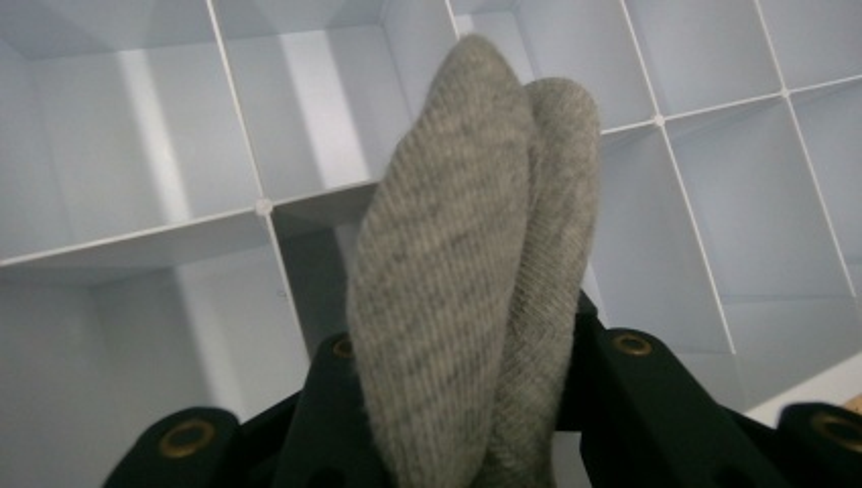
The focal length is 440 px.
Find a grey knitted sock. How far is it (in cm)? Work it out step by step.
Pixel: (444, 226)
Edge pixels: (359, 247), (515, 274)
Span in the image = √((515 − 359)² + (274 − 247)²) = 158 px
Physical span ≈ 2.2 cm
Distance from the camera = focal length × physical span ÷ span in the image = 440 × 2.2 ÷ 158 = 6.1 cm
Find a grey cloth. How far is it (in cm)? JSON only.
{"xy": [476, 232], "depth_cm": 5.7}
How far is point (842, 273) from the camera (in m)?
0.151
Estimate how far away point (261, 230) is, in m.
0.123
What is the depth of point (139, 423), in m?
0.133
